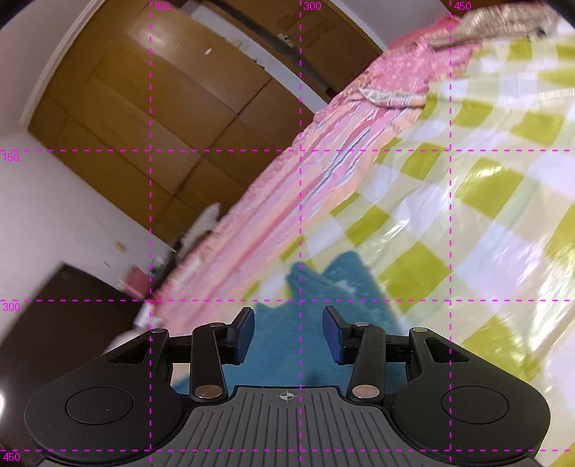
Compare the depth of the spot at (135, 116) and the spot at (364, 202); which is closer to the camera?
The spot at (364, 202).
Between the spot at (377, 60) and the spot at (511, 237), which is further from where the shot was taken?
The spot at (377, 60).
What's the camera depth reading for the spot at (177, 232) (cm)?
Around 223.4 cm.
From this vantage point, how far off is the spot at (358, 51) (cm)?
Around 209.5 cm.
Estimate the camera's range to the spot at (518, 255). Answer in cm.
Around 13.8 cm.
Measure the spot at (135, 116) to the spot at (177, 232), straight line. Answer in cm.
Around 108.4 cm.
